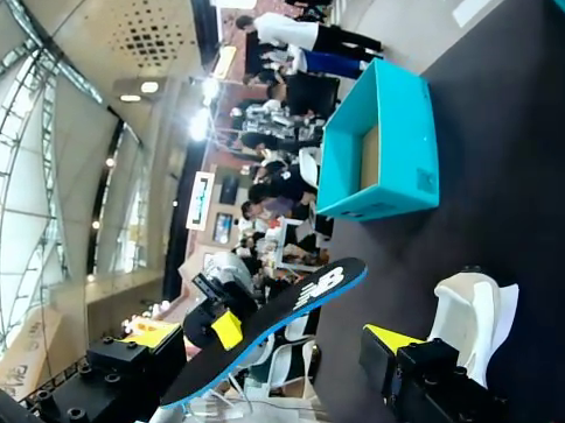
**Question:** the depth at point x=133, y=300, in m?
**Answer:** That's 5.877 meters.

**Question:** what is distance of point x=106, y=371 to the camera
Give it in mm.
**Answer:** That's 54 millimeters.

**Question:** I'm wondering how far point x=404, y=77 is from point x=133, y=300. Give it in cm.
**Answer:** Straight line: 766.1 centimeters.

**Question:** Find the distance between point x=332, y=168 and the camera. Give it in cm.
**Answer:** It's 75.4 centimeters away.

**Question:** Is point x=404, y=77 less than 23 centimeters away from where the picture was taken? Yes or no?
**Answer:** no

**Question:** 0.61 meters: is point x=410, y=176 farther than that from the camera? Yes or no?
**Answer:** no

